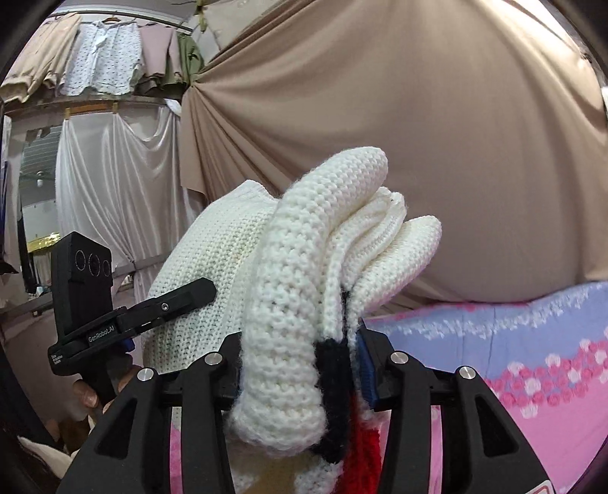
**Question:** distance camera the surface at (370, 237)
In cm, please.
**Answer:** Roughly 12.6 centimeters from the viewpoint.

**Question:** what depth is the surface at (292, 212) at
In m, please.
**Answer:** Maybe 0.102 meters.

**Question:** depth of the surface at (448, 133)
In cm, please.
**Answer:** Estimated at 36.0 centimeters.

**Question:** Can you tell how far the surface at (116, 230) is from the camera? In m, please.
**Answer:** It's about 0.593 meters away.

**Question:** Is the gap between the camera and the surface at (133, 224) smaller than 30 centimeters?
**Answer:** No.

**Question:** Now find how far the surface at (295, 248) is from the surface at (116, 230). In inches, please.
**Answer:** About 31.4 inches.

